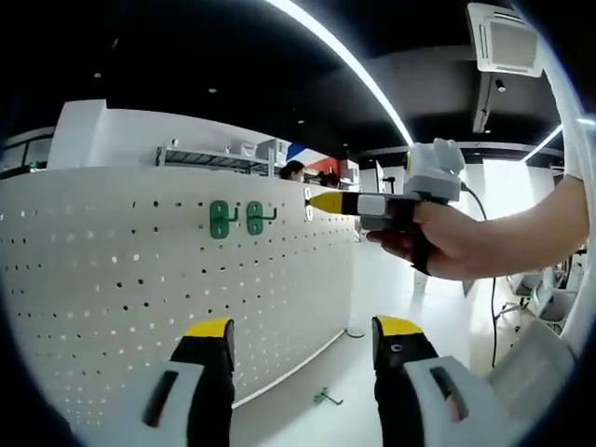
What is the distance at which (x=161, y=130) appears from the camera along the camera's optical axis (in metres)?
1.924

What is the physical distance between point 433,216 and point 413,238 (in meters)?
0.065

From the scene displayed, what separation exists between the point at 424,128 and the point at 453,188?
14.929ft

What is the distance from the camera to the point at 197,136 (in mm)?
2351

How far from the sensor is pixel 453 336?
34.8 cm

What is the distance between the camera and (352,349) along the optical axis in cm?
39.6

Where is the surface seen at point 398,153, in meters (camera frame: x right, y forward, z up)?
(2.648, 4.650, 2.038)

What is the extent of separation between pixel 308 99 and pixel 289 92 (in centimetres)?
35.3

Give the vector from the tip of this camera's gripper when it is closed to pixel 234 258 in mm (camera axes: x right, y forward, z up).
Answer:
(-81, 109, 12)

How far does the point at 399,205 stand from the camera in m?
0.182

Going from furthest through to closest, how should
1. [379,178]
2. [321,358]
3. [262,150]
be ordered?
[262,150] → [379,178] → [321,358]

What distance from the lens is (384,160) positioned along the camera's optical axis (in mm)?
4950

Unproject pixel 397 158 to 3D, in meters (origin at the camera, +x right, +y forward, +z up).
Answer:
(2.661, 4.770, 1.913)

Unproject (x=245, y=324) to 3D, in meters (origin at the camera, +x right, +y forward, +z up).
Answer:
(-0.078, 0.245, -0.136)

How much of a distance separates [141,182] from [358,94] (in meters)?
3.167

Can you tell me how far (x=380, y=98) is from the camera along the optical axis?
201.0cm

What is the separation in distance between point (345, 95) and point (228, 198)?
3.054 m

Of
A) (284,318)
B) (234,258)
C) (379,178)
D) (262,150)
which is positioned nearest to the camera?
(234,258)

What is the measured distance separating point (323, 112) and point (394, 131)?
178.0 centimetres

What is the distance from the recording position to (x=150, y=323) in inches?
5.78

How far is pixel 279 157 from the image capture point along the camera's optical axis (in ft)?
9.815

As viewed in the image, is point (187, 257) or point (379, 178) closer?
point (187, 257)

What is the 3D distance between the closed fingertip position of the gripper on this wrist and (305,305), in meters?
0.241

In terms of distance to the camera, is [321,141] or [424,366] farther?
[321,141]

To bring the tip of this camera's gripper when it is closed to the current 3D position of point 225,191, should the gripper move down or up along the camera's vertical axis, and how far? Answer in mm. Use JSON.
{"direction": "up", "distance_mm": 94}

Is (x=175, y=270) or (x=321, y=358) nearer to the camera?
(x=175, y=270)

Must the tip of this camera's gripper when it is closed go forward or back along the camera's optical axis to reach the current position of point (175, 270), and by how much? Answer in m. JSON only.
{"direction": "forward", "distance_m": 0.051}
